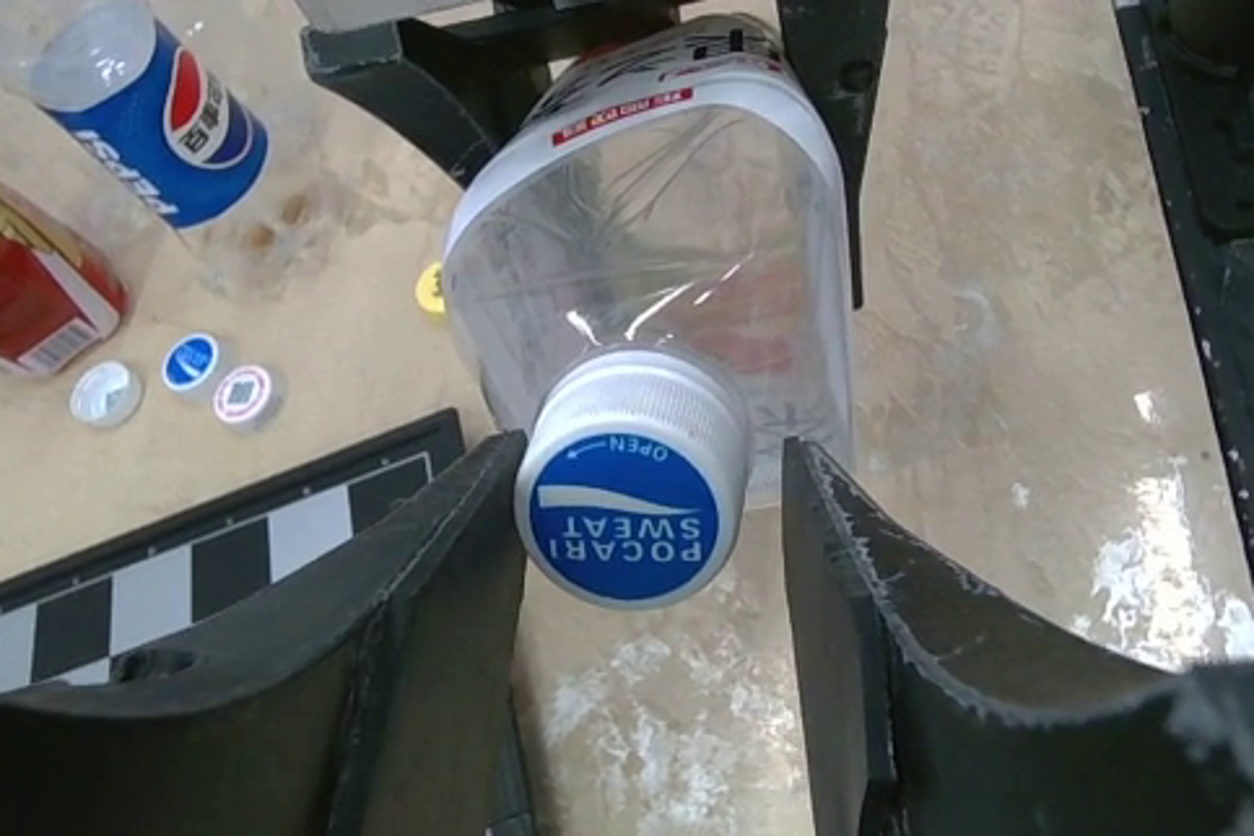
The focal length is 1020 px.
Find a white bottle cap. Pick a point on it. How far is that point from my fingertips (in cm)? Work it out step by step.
Where the fingertips would meet: at (650, 466), depth ≈ 14.8 cm
White bottle cap: at (642, 445), depth ≈ 12.6 cm
Forward = object depth − fingertip depth = 12.6 − 14.8 = -2.2 cm
Right of the fingertips ≈ 0.0 cm
Down from the fingertips ≈ -0.6 cm
Straight-line distance = √(forward² + right² + down²) = √((-2.2)² + 0.0² + (-0.6)²) = 2.3 cm
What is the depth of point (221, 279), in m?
0.493
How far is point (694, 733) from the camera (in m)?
0.353
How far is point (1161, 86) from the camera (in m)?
0.437
